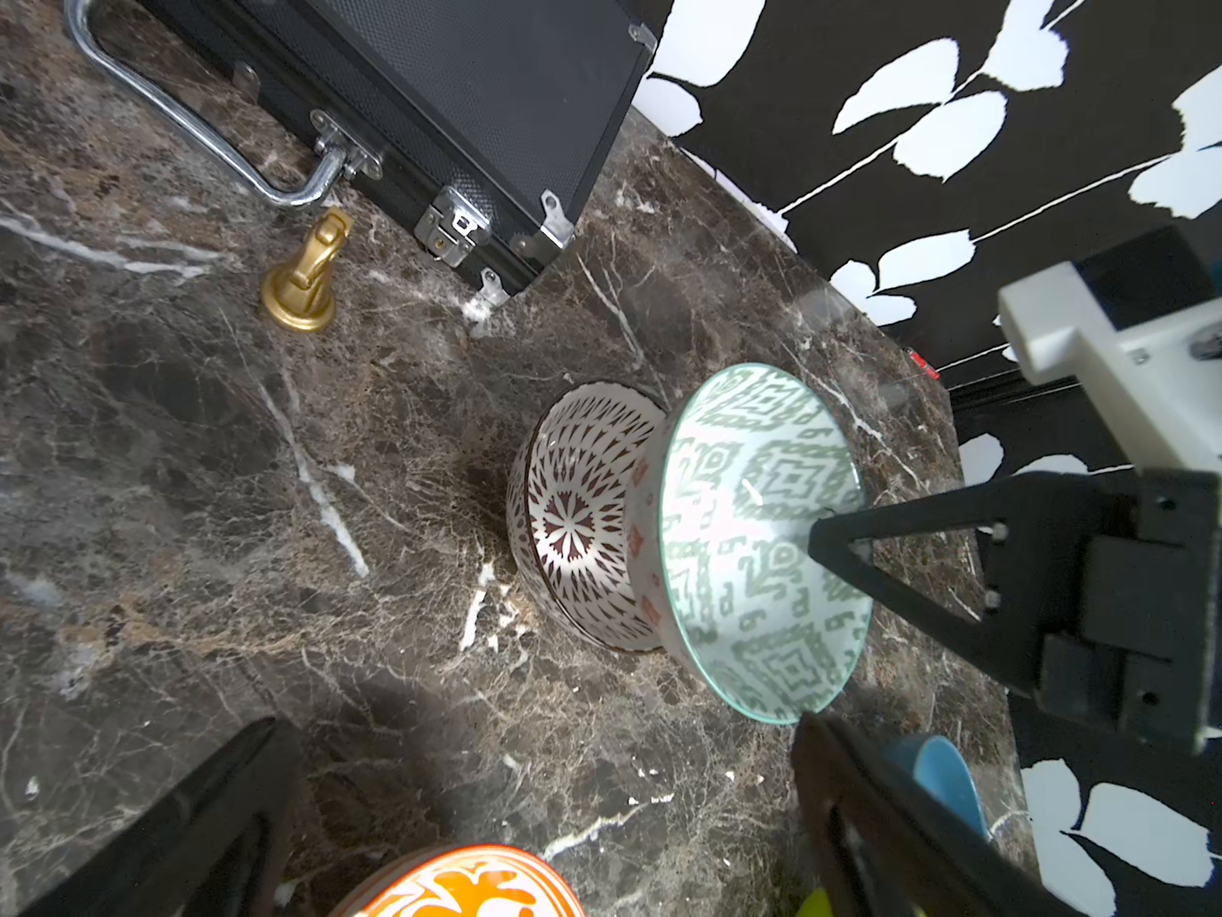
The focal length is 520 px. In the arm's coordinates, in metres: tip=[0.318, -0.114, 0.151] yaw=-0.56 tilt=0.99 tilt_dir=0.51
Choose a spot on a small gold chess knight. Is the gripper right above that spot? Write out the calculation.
Small gold chess knight: at (299, 302)
Spot straight below the gripper: (336, 696)
Gap right in the picture ≈ -0.039 m
Gap up in the picture ≈ 0.137 m
Picture right, in the arm's axes = (cos(yaw), sin(yaw)) = (cos(-0.56), sin(-0.56)) = (0.847, -0.531)
Picture up, in the arm's axes = (-sin(yaw), cos(yaw)) = (0.531, 0.847)
Move = gap right · picture right + gap up · picture up = -0.039 · (0.847, -0.531) + 0.137 · (0.531, 0.847) = (0.040, 0.137) m
Goal = tip + move = (0.318, -0.114) + (0.040, 0.137) = (0.358, 0.023) m
Distance to move = √(0.040² + 0.137²) = 0.143 m
Lined up (within 0.02 m)? 0.143 ≥ 0.02, so no
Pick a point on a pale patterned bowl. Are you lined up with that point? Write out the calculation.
Pale patterned bowl: at (576, 459)
Spot straight below the gripper: (336, 696)
Gap right in the picture ≈ 0.057 m
Gap up in the picture ≈ 0.080 m
Picture right, in the arm's axes = (cos(yaw), sin(yaw)) = (cos(-0.56), sin(-0.56)) = (0.847, -0.531)
Picture up, in the arm's axes = (-sin(yaw), cos(yaw)) = (0.531, 0.847)
Move = gap right · picture right + gap up · picture up = 0.057 · (0.847, -0.531) + 0.080 · (0.531, 0.847) = (0.091, 0.037) m
Goal = tip + move = (0.318, -0.114) + (0.091, 0.037) = (0.409, -0.077) m
Distance to move = √(0.091² + 0.037²) = 0.098 m
Lined up (within 0.02 m)? 0.098 ≥ 0.02, so no
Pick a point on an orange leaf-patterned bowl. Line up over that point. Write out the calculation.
Orange leaf-patterned bowl: at (474, 882)
Spot straight below the gripper: (336, 696)
Gap right in the picture ≈ 0.035 m
Gap up in the picture ≈ -0.049 m
Picture right, in the arm's axes = (cos(yaw), sin(yaw)) = (cos(-0.56), sin(-0.56)) = (0.847, -0.531)
Picture up, in the arm's axes = (-sin(yaw), cos(yaw)) = (0.531, 0.847)
Move = gap right · picture right + gap up · picture up = 0.035 · (0.847, -0.531) + (-0.049) · (0.531, 0.847) = (0.004, -0.060) m
Goal = tip + move = (0.318, -0.114) + (0.004, -0.060) = (0.322, -0.174) m
Distance to move = √(0.004² + (-0.060)²) = 0.060 m
Lined up to begin with (within 0.02 m)? 0.060 ≥ 0.02, so no
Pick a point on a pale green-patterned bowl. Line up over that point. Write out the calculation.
Pale green-patterned bowl: at (745, 469)
Spot straight below the gripper: (336, 696)
Gap right in the picture ≈ 0.141 m
Gap up in the picture ≈ 0.087 m
Picture right, in the arm's axes = (cos(yaw), sin(yaw)) = (cos(-0.56), sin(-0.56)) = (0.847, -0.531)
Picture up, in the arm's axes = (-sin(yaw), cos(yaw)) = (0.531, 0.847)
Move = gap right · picture right + gap up · picture up = 0.141 · (0.847, -0.531) + 0.087 · (0.531, 0.847) = (0.166, -0.001) m
Goal = tip + move = (0.318, -0.114) + (0.166, -0.001) = (0.484, -0.115) m
Distance to move = √(0.166² + (-0.001)²) = 0.166 m
Lined up to begin with (within 0.02 m)? 0.166 ≥ 0.02, so no
